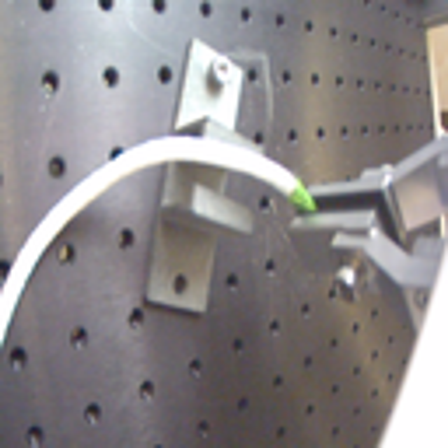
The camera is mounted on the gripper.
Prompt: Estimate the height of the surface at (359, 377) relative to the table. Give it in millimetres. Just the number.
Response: 0

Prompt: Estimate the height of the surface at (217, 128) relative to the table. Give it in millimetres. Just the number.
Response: 28

